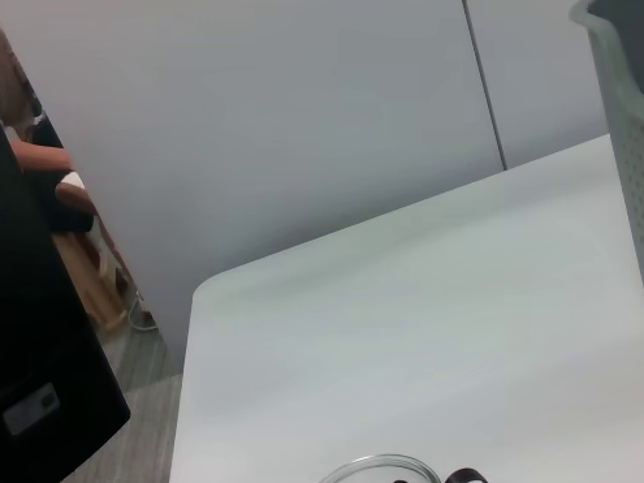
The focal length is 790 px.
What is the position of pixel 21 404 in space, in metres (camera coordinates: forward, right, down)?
(0.722, -0.270, 0.147)

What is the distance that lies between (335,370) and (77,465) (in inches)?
14.33

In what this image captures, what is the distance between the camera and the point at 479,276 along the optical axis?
0.600 meters

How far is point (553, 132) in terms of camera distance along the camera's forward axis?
30.75 inches

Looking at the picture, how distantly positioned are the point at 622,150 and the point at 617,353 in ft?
0.403

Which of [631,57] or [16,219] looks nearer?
[631,57]

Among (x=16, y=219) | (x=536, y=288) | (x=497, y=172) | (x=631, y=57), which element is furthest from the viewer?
(x=497, y=172)

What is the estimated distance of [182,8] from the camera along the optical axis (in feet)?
2.305

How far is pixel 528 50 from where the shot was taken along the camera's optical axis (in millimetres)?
746

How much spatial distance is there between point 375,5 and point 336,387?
0.361 meters

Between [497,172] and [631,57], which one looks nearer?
[631,57]

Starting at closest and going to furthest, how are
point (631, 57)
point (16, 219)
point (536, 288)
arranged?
point (631, 57) < point (536, 288) < point (16, 219)

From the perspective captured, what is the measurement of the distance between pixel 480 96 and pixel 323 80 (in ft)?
0.505

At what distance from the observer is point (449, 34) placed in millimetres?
734

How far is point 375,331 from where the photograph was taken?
0.585 meters

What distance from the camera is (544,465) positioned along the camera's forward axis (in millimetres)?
413

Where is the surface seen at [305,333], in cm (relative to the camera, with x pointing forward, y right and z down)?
(61.7, -1.3, 7.3)

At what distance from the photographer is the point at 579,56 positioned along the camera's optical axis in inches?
29.64

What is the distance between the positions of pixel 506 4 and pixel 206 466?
1.599 ft

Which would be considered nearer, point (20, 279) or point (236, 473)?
point (236, 473)

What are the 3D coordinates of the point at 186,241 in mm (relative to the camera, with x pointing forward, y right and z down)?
(800, -136, 0)

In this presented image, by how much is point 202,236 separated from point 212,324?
140mm

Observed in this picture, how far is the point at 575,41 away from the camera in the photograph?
29.39 inches
